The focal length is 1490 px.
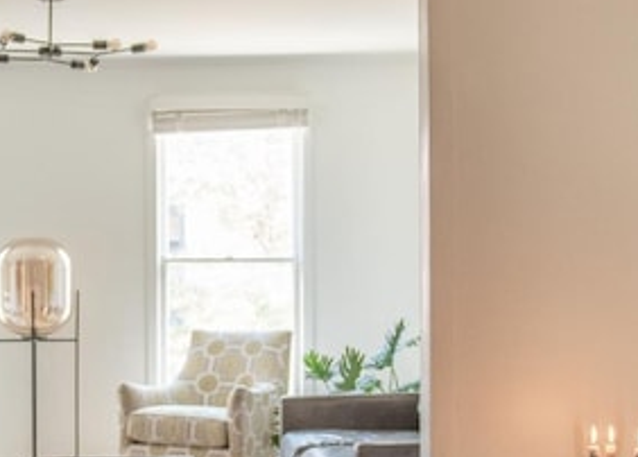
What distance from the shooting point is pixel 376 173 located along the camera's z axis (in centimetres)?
894

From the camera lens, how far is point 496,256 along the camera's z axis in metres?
3.99

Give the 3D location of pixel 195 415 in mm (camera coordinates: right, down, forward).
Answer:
(-649, 985, 7797)

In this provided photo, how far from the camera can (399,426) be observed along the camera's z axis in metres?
7.17

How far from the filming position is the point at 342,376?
8298mm

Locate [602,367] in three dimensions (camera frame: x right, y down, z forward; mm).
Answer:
(754, 373, 4022)

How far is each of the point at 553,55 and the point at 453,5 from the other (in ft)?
0.98

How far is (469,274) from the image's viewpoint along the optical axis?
13.1 feet

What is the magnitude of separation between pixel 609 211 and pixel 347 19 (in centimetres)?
369

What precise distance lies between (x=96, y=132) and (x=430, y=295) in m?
5.19

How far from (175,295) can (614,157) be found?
5170mm

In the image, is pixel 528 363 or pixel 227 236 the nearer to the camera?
pixel 528 363

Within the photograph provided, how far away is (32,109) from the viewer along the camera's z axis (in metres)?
8.79

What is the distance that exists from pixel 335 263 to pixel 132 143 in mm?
1407

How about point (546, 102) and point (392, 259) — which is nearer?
point (546, 102)

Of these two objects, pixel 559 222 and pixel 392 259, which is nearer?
pixel 559 222

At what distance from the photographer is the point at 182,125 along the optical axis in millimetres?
8836

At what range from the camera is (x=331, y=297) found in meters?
8.90

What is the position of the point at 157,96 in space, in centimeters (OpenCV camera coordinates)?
(-96, -78, 884)

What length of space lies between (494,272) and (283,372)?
448 centimetres

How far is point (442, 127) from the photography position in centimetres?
399
